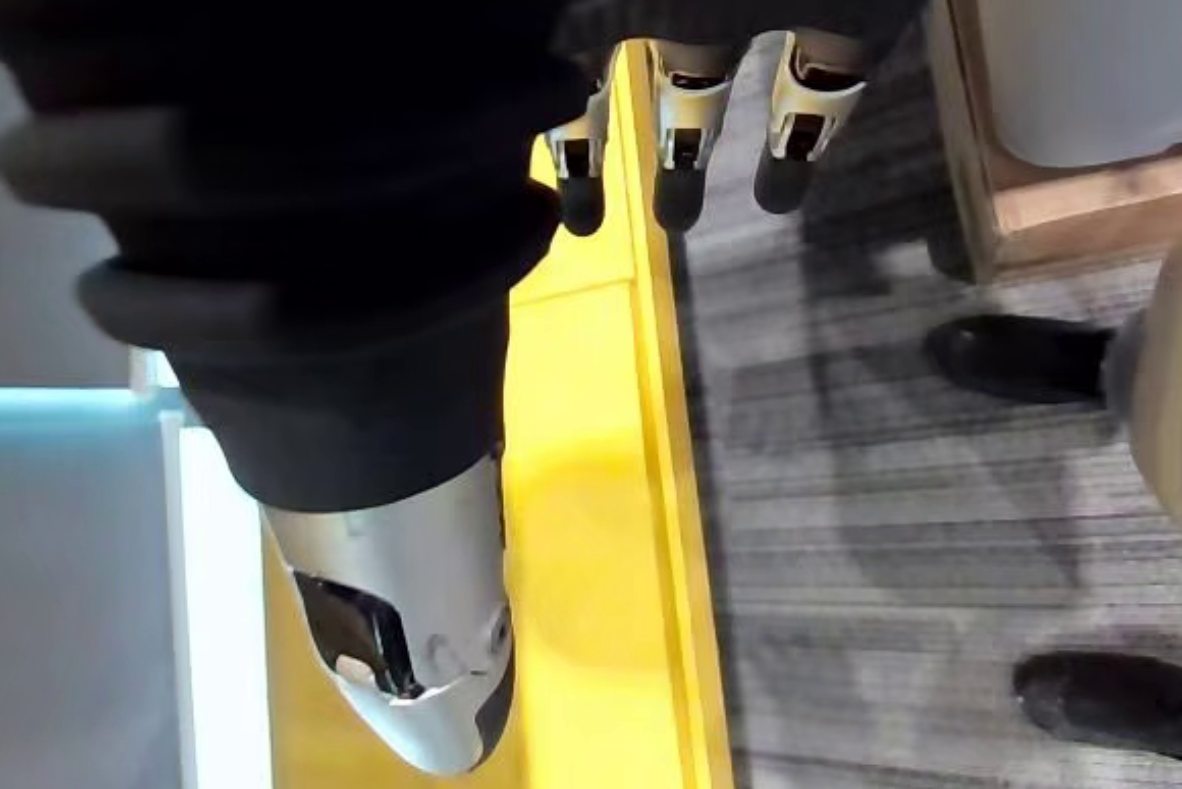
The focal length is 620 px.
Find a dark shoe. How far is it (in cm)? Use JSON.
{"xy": [1024, 359], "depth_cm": 49.8}
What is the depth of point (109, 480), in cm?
79.6
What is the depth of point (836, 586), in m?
0.57
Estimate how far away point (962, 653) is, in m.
0.52
